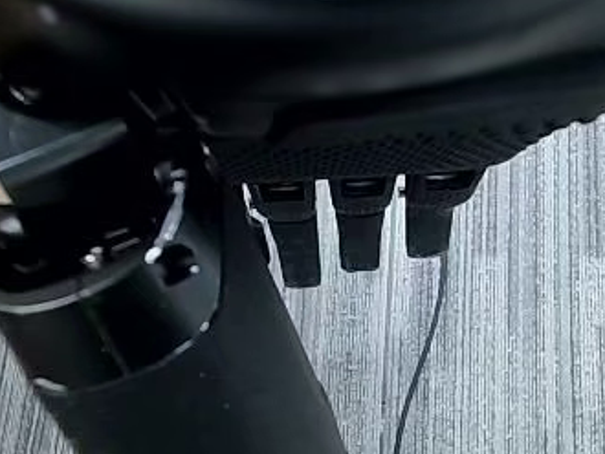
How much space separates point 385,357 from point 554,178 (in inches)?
10.41

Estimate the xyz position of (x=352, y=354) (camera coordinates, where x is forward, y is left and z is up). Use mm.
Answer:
(561, -53, -132)

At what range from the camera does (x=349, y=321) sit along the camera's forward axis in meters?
0.58

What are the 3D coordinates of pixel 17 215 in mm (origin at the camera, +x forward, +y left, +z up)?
(65, 33, 1)

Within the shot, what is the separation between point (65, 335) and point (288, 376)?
30 millimetres

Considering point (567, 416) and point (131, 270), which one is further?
point (567, 416)

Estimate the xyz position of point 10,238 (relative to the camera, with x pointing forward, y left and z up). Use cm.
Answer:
(6.5, 3.4, -0.2)

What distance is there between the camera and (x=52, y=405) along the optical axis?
65 millimetres

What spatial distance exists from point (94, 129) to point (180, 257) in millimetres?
16

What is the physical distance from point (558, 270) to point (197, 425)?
1.875ft

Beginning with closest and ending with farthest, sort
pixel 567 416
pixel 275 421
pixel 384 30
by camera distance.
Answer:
pixel 384 30 → pixel 275 421 → pixel 567 416

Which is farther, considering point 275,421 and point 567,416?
point 567,416

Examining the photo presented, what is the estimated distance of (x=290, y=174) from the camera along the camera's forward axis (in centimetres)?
7.2

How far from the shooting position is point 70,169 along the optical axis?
0.206 feet

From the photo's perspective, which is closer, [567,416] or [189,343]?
[189,343]

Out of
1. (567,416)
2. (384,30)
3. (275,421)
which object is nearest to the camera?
(384,30)

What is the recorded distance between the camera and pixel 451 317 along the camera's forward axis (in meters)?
0.56

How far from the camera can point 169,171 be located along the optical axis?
65 millimetres

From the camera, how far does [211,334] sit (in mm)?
65

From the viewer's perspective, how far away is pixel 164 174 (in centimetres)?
6.4

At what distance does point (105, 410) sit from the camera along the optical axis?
6.4cm

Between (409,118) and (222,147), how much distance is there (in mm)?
21
